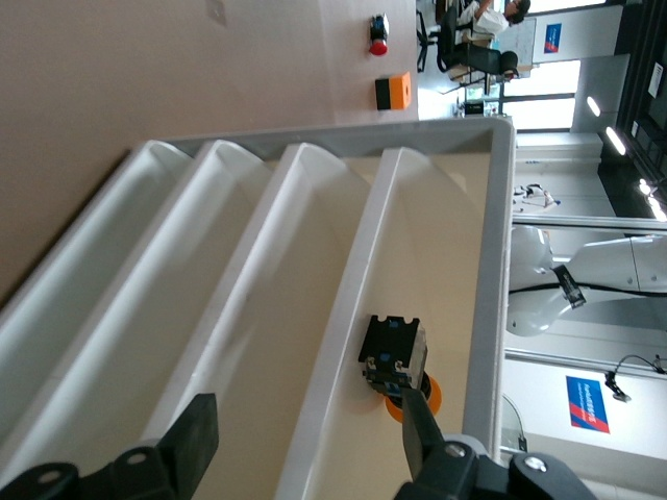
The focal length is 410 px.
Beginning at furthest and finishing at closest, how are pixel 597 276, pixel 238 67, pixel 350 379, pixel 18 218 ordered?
pixel 597 276 > pixel 238 67 > pixel 18 218 > pixel 350 379

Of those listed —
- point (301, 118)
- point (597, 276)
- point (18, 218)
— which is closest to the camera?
point (18, 218)

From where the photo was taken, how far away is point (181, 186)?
0.878 feet

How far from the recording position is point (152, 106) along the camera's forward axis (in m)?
0.336

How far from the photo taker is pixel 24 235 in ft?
0.821

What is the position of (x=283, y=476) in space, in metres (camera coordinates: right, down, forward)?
(-0.020, 0.085, 0.154)

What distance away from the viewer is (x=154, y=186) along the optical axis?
314 millimetres

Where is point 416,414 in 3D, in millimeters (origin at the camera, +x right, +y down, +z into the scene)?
(27, 53, 134)

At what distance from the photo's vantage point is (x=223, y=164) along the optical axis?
296 mm

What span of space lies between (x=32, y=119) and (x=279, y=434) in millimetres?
245

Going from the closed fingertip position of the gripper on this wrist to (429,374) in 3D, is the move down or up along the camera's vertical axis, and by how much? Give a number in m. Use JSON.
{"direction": "down", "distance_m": 0.029}

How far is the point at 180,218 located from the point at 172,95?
0.155 meters

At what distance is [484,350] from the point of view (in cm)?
15.5

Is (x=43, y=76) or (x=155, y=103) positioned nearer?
(x=43, y=76)

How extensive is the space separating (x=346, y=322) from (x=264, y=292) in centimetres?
6.5

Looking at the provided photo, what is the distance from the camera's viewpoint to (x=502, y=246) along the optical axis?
181mm

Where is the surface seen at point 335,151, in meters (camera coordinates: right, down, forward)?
(-0.001, -0.069, 0.269)

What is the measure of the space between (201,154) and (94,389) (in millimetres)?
163

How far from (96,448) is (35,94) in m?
0.217

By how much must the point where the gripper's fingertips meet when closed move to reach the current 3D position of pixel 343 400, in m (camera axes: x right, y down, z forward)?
(0.013, 0.002, 0.014)

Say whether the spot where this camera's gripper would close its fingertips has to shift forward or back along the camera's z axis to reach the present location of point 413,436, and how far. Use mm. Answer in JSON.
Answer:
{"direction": "back", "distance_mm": 34}

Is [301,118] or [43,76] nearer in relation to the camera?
[43,76]

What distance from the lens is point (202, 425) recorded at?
0.453ft

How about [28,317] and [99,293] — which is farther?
[99,293]

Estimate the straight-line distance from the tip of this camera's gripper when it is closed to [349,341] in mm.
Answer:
34

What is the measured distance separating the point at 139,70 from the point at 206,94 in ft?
0.265

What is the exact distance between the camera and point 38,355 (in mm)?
242
